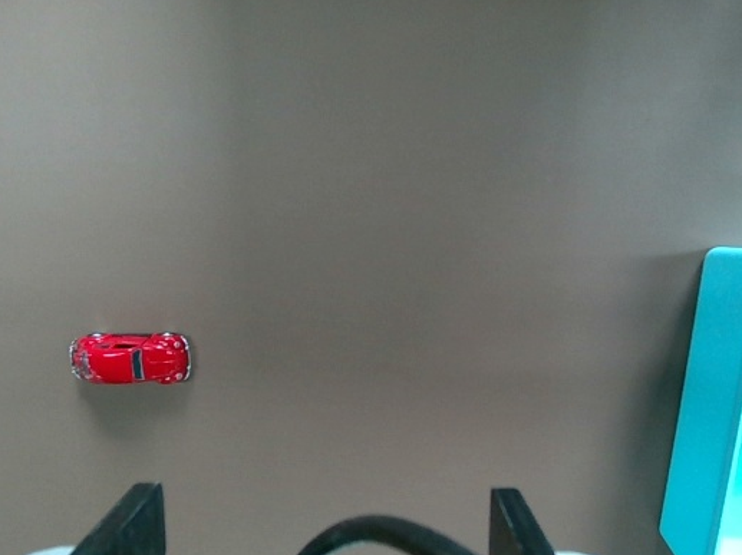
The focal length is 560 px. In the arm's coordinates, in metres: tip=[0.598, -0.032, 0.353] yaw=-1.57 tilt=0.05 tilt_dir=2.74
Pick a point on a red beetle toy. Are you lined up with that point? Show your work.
Red beetle toy: pixel (132, 357)
Where the gripper would land: (331, 498)
Gap right in the image: about -0.181 m
Gap up in the image: about -0.032 m (measured parallel to the ground, though from here the point appears above the landing spot)
Image right, in the arm's axes = (cos(yaw), sin(yaw)) = (cos(-1.57), sin(-1.57)) = (0.001, -1.000)
Image up, in the arm's axes = (-sin(yaw), cos(yaw)) = (1.000, 0.001)
Move = gap right * image right + gap up * image up = -0.181 * (0.001, -1.000) + (-0.032) * (1.000, 0.001) = (-0.032, 0.181) m
Goal = tip + move = (0.598, -0.032) + (-0.032, 0.181) = (0.566, 0.149) m
Length of the move = sqrt((-0.032)^2 + 0.181^2) = 0.184 m
Lined up (within 0.02 m)? 0.184 >= 0.02, so no
